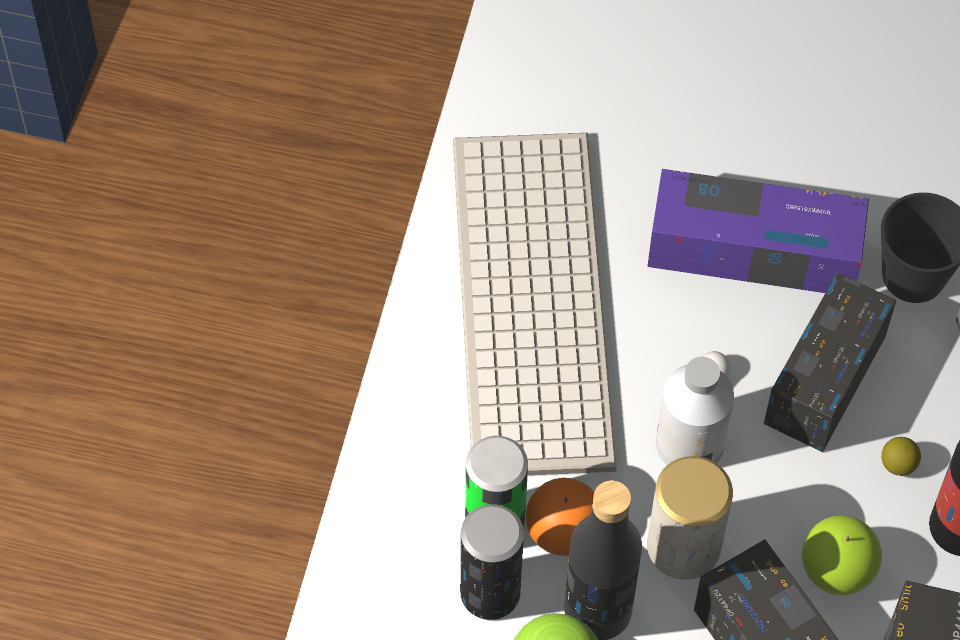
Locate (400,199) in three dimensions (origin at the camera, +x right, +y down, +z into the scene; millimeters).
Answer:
(-99, -150, 3318)

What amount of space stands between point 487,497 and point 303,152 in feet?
3.817

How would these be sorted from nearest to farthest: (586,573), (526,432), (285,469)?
(586,573) < (526,432) < (285,469)

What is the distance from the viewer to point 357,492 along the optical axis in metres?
2.397

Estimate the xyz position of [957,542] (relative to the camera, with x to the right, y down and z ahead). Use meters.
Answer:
(0.421, 0.196, 2.351)

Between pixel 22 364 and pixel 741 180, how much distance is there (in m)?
1.086

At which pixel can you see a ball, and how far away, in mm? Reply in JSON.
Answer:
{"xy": [901, 456], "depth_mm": 2382}

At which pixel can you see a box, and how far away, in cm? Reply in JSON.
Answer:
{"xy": [756, 231], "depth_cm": 245.6}

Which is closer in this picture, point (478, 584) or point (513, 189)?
point (478, 584)

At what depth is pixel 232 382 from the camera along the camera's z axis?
319.2 centimetres

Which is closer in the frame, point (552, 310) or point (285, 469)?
point (552, 310)

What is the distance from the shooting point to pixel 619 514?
2.138 metres

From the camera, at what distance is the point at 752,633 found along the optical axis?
2.254m

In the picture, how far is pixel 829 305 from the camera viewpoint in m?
2.414

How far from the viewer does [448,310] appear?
248.8cm

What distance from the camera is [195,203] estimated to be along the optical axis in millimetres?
3312

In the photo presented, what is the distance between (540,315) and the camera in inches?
97.13

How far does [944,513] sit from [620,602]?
0.303 m

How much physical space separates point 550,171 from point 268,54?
96.0cm
